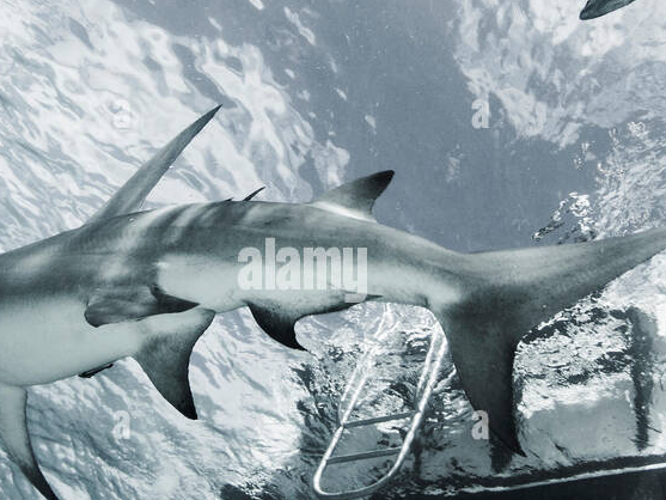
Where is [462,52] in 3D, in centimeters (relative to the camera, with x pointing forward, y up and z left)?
(885, 186, -121)

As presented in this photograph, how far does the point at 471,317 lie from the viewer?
290 centimetres

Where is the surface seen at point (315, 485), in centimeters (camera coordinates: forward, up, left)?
(863, -228, 18)

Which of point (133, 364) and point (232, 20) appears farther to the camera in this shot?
point (133, 364)

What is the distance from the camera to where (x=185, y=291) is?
3.50 meters

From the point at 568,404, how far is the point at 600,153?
248cm

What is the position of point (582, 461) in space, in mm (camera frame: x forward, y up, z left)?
(7500, -1759, -2071)

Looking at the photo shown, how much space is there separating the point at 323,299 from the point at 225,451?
359 inches

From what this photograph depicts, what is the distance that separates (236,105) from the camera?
371 inches

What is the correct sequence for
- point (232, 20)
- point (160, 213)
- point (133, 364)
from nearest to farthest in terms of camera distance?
point (160, 213) → point (232, 20) → point (133, 364)

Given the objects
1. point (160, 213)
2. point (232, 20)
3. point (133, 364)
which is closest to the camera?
point (160, 213)

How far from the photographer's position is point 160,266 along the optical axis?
11.6 ft

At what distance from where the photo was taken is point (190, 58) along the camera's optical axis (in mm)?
9333

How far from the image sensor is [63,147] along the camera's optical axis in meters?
10.3

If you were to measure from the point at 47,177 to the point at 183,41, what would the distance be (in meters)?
2.55

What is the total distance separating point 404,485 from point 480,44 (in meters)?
4.15

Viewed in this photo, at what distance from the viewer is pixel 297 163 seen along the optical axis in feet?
31.2

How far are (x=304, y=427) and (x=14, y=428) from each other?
5808mm

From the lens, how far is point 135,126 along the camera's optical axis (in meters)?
9.91

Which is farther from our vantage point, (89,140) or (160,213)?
(89,140)

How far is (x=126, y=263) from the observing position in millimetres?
3685

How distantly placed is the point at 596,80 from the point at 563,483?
3837mm
